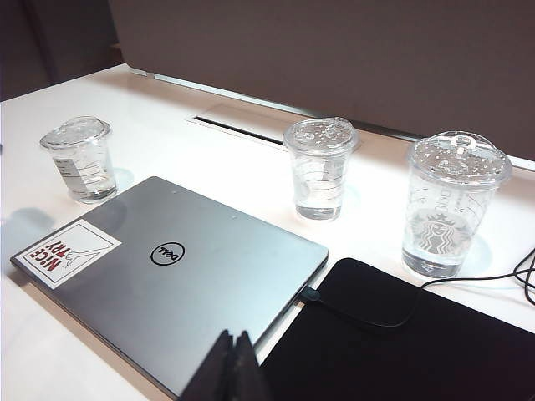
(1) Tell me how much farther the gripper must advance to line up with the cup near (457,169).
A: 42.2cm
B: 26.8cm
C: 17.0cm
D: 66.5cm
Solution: B
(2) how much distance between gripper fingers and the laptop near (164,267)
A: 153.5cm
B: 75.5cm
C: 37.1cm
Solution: C
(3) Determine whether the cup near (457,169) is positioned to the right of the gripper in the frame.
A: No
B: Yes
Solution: B
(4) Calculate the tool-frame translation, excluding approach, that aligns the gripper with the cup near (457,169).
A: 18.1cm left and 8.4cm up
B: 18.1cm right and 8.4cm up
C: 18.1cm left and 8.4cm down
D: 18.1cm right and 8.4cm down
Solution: D
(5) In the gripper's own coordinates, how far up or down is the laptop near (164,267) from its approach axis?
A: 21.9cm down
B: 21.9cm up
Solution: A
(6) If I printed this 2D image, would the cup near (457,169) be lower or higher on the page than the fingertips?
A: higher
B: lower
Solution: A
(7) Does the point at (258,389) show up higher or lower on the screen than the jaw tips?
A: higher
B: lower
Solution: B
